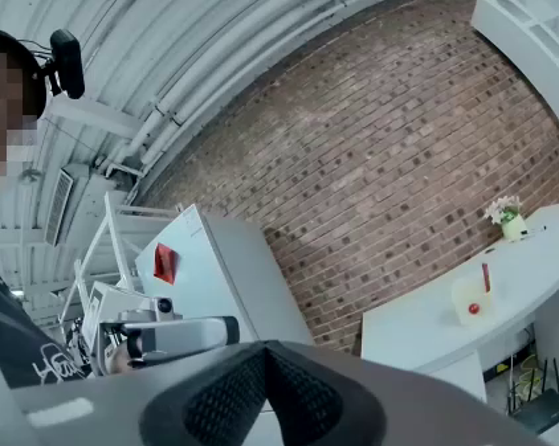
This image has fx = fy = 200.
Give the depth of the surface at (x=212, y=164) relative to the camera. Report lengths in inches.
58.5 inches
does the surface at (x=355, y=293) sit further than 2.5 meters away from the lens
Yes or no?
no
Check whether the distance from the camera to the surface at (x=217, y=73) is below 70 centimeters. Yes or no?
no
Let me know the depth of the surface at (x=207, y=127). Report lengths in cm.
154.8 centimeters
